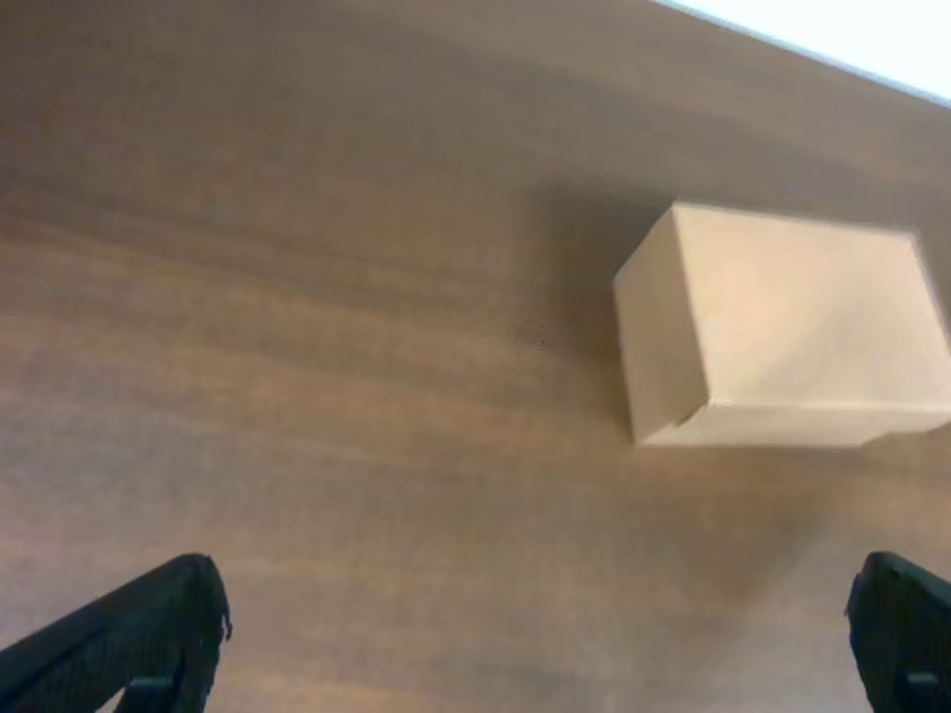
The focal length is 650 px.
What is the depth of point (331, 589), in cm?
35.9
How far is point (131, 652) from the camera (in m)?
0.075
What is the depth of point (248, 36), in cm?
48.9
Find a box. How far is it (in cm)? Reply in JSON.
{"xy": [789, 345], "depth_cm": 39.0}
